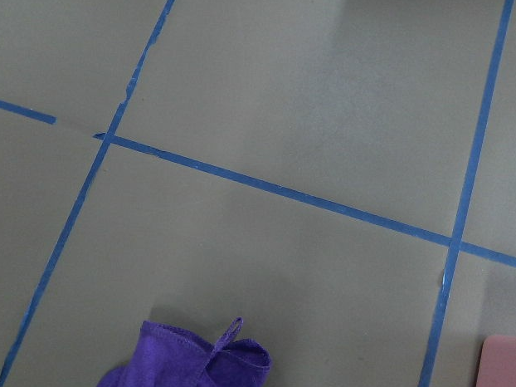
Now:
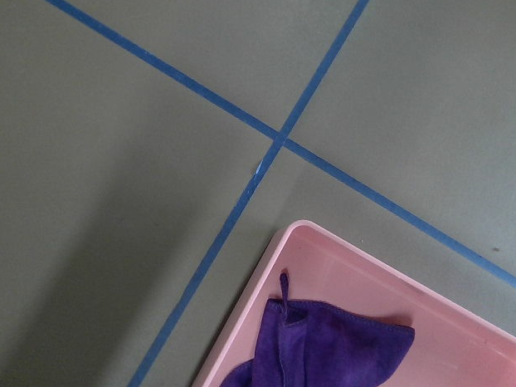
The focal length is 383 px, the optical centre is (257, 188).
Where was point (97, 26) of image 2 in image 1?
[258, 183]
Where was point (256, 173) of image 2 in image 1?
[443, 283]
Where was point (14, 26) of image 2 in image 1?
[189, 201]
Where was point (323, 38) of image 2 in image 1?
[463, 139]
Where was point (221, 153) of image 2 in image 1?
[403, 271]
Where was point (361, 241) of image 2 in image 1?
out of view
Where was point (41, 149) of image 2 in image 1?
[237, 308]
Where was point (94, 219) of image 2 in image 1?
[302, 366]
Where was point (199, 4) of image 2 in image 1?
[341, 140]
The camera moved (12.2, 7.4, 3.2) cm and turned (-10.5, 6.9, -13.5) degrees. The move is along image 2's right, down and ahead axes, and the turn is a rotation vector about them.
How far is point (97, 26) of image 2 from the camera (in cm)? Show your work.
In image 1: (258, 183)
Lens distortion: small
With the camera's turn undone = (258, 183) rotated by (10.5, -6.9, 13.5) degrees = (221, 107)
Shift in x = 221 - 97 = 124 px
Pixels from centre = 221 - 257 = -36 px
Depth = (focal length · move right - pixels from centre · move ahead) / shift = (383 · 12.2 - (-36) · 3.2) / 124 = (4672.6 - (-115.2)) / 124 = 4787.8 / 124 = 38.6 cm
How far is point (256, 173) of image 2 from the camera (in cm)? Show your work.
In image 1: (443, 283)
Lens distortion: small
With the camera's turn undone = (443, 283) rotated by (10.5, -6.9, 13.5) degrees = (367, 241)
Shift in x = 367 - 256 = 111 px
Pixels from centre = 367 - 257 = 110 px
Depth = (focal length · move right - pixels from centre · move ahead) / shift = (383 · 12.2 - 110 · 3.2) / 111 = (4672.6 - 352) / 111 = 4320.6 / 111 = 38.9 cm
